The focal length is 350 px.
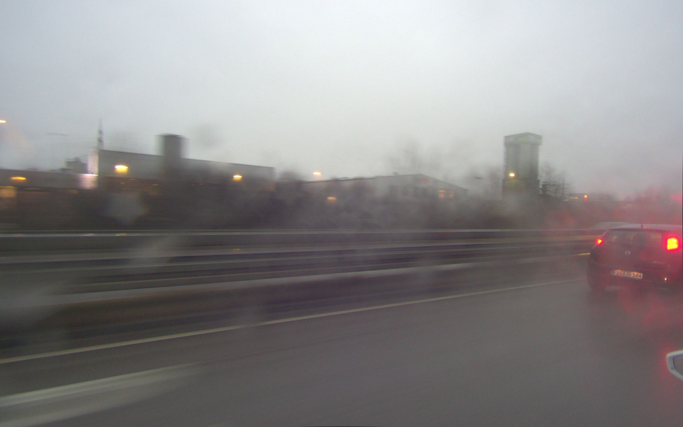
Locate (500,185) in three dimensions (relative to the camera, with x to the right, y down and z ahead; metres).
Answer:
(13.85, -2.60, 31.08)

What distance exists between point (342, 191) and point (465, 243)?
1551cm

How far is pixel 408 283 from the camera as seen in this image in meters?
7.12

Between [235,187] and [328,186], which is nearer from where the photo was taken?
[235,187]

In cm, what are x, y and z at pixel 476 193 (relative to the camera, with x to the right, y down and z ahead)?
(1220, -204, 3224)

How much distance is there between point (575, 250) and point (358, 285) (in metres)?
3.89

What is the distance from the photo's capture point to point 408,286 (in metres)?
7.10

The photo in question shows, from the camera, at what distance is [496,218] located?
31.6 metres

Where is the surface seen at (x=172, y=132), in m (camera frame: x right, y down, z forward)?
(-20.46, -9.56, 41.83)

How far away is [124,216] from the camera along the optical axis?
16978 mm

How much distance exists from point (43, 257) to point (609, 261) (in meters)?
8.59

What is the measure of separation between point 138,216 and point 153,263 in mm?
14772

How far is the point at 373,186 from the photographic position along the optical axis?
6772 cm

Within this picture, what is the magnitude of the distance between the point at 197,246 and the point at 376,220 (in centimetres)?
1939

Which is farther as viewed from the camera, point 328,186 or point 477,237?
point 328,186

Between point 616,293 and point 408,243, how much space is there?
4000 mm

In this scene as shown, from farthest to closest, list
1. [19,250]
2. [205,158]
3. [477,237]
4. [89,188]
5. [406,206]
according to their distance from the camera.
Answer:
[205,158]
[406,206]
[89,188]
[477,237]
[19,250]

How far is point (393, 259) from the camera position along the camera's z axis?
718cm

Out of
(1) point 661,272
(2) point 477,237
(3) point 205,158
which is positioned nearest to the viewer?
(1) point 661,272

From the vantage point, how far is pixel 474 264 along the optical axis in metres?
9.26

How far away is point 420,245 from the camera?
824cm

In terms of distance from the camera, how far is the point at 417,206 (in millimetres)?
26991

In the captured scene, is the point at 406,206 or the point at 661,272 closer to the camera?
the point at 661,272
